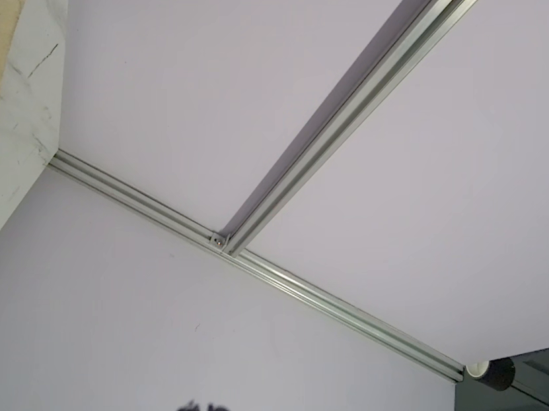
The camera sees point (257, 93) at a depth of 0.61 meters.
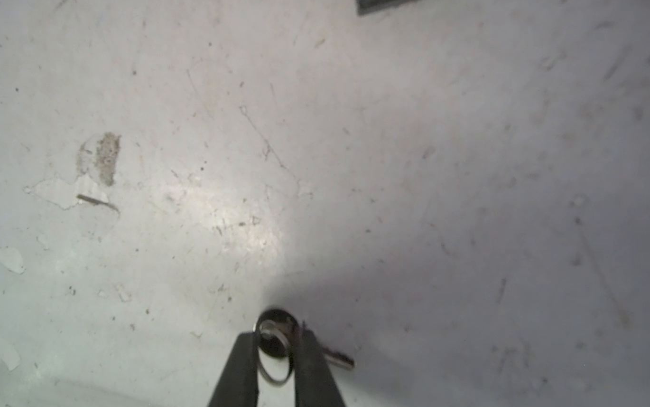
The camera sees point (468, 392) at a depth of 0.10 meters.
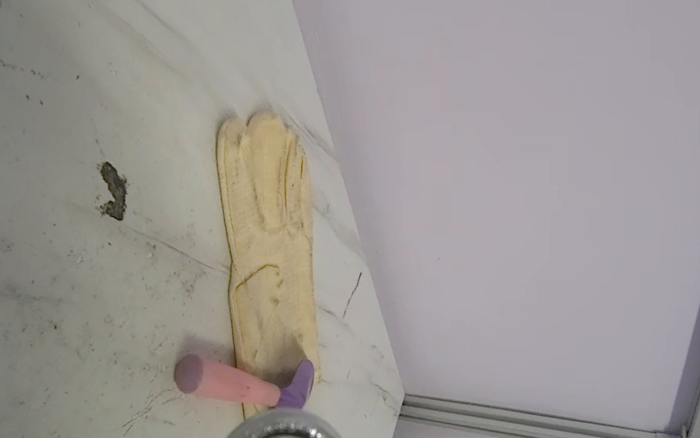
The camera sees point (240, 226) at a depth of 0.40 meters.
